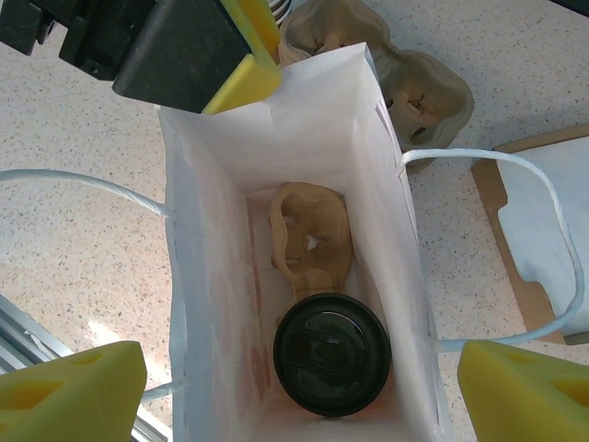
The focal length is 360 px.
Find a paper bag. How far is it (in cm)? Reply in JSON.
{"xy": [304, 129], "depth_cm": 23.6}
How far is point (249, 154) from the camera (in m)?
0.271
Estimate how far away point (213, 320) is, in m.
0.203
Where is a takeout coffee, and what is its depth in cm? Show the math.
Pixel: (331, 354)
Opposite edges: (304, 298), (359, 409)
Size in pixels = sqrt((359 - 304)^2 + (409 - 298)^2) = 124 px
Real size: about 8.7 cm
Depth = focal length * real size / size in pixels = 360 * 8.7 / 124 = 25.3 cm
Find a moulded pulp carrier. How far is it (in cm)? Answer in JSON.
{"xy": [311, 239], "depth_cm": 41.0}
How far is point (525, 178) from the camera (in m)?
0.404
